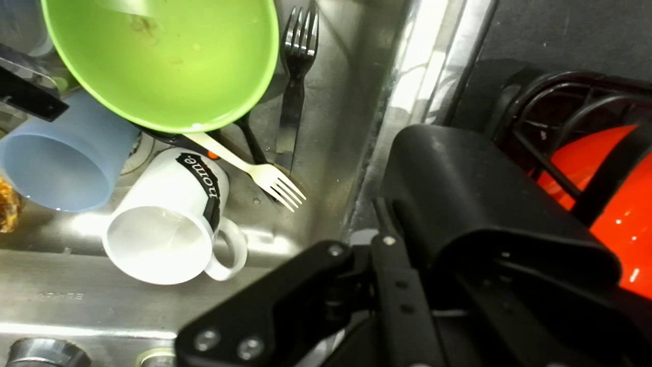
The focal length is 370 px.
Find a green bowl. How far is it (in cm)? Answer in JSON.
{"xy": [168, 61], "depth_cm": 29.8}
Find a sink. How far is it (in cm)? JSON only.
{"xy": [331, 158], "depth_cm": 35.5}
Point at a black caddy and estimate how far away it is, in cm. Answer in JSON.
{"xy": [468, 193], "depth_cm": 11.8}
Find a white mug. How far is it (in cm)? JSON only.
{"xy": [166, 218], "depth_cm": 31.5}
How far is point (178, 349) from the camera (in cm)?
7.7
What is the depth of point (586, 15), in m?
0.21
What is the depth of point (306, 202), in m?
0.40
